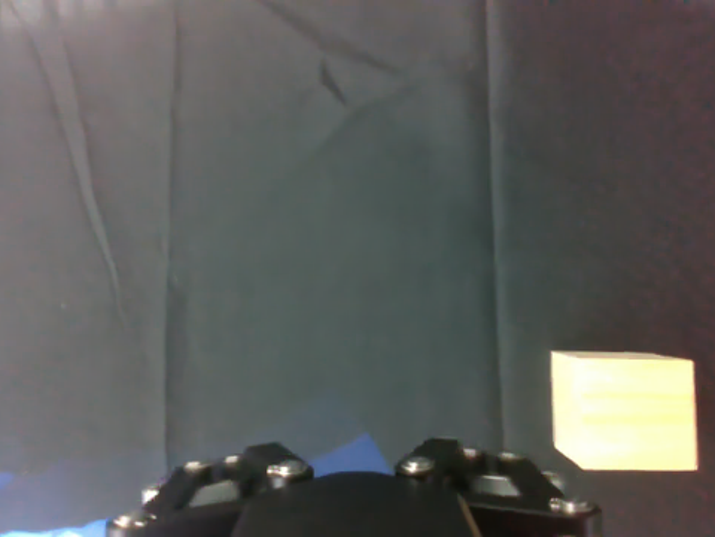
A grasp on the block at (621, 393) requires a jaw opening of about 78 mm.
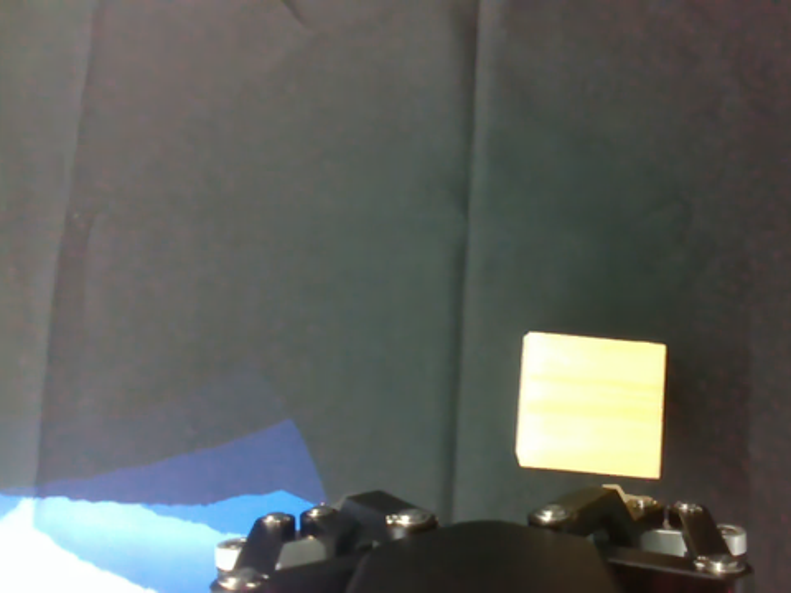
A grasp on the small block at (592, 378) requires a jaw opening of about 63 mm.
